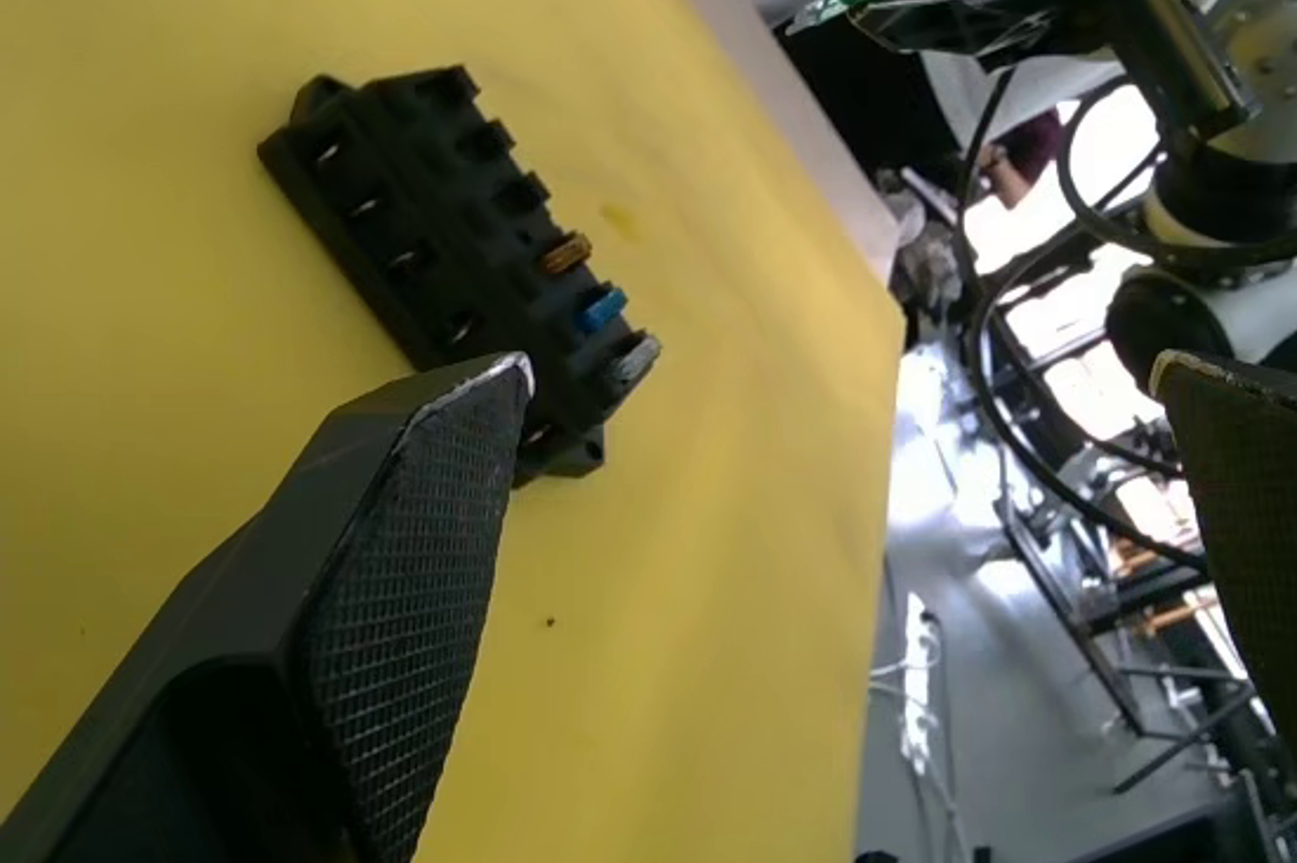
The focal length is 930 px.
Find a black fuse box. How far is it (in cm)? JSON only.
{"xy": [406, 182], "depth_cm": 20.1}
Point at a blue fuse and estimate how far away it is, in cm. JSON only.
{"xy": [595, 317], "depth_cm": 21.5}
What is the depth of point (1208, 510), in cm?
9.1
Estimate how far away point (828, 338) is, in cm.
45.1
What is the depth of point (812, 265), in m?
0.485
